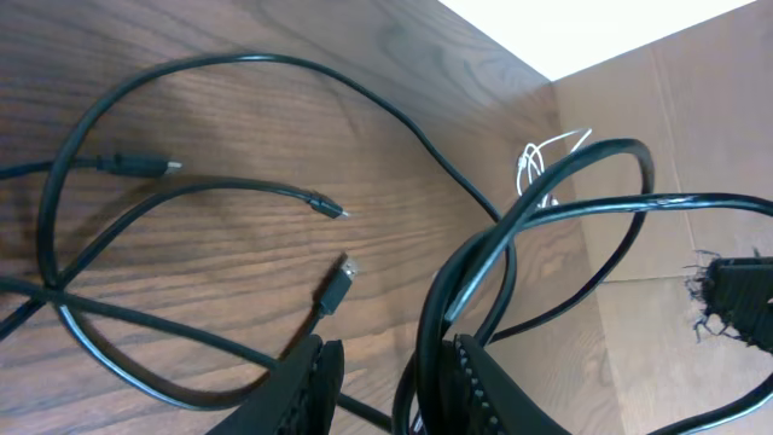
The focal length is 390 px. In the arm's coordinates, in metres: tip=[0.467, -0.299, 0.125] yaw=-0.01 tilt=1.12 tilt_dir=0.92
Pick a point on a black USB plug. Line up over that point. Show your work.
Black USB plug: pixel (151, 167)
Going straight down, the gripper lands at: (385, 356)
Offset right in the picture ≈ -0.022 m
Offset up in the picture ≈ 0.083 m
Picture right, in the arm's axes = (cos(yaw), sin(yaw)) = (cos(-0.01), sin(-0.01)) = (1.000, -0.010)
Picture up, in the arm's axes = (-sin(yaw), cos(yaw)) = (0.010, 1.000)
Move = offset right × picture right + offset up × picture up = -0.022 × (1.000, -0.010) + 0.083 × (0.010, 1.000) = (-0.021, 0.083) m
Target = tip + move = (0.467, -0.299) + (-0.021, 0.083) = (0.446, -0.216) m
Length of the move = √((-0.021)² + 0.083²) = 0.086 m
Already lined up (within 0.02 m)? 0.086 ≥ 0.02, so no
